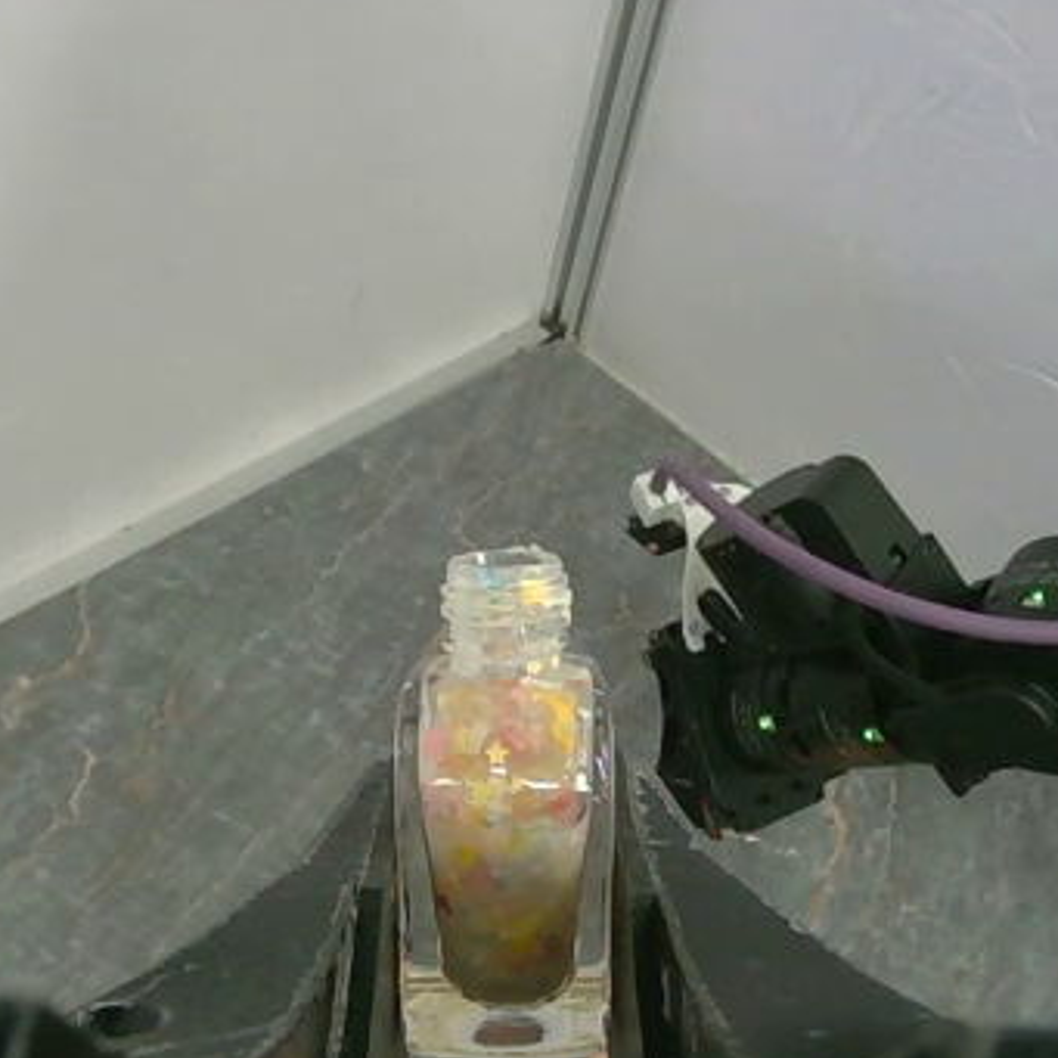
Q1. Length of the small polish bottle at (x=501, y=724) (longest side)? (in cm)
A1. Maybe 4.9cm.

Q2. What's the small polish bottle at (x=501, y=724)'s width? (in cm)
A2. I'd put it at 2.0cm.

